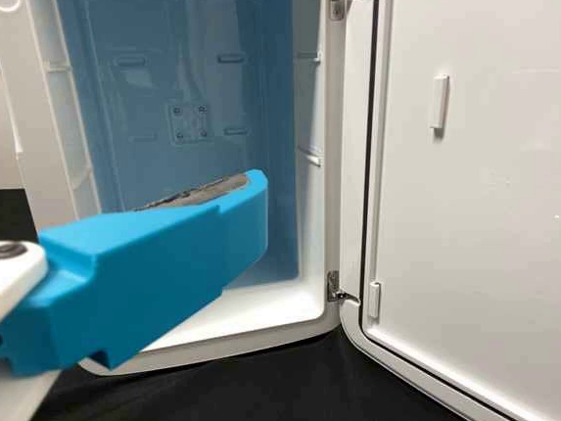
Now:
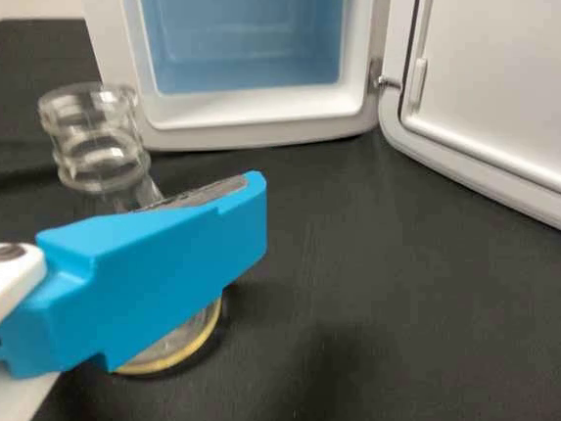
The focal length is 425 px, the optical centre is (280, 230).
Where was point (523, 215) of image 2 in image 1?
out of view
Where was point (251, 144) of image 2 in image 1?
[218, 356]
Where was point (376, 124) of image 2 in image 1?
[339, 327]
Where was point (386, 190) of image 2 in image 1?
[359, 413]
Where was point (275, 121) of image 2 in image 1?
[241, 333]
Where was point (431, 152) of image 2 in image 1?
[396, 364]
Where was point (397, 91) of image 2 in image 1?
[356, 304]
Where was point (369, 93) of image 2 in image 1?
[330, 300]
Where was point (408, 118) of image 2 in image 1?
[369, 330]
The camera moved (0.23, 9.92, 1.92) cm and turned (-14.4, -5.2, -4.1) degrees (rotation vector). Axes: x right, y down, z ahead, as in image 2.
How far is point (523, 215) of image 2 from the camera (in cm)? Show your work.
In image 1: out of view, so can't triangulate
Depth by eye ≈ 32.4 cm
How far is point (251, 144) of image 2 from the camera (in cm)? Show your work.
In image 1: (218, 356)
Lens distortion: small
Corrected for the turn = (218, 356) rotated by (14.4, 5.2, 4.1) degrees = (254, 242)
Parallax in y = 242 - 144 = 98 px
Pixels from centre = 242 - 230 = 12 px
Depth = (focal length × move down - pixels from centre × move ahead) / parallax = (425 × 9.92 - 12 × 1.92) / 98 = (4216 - 23.04) / 98 = 4192.96 / 98 = 42.8 cm
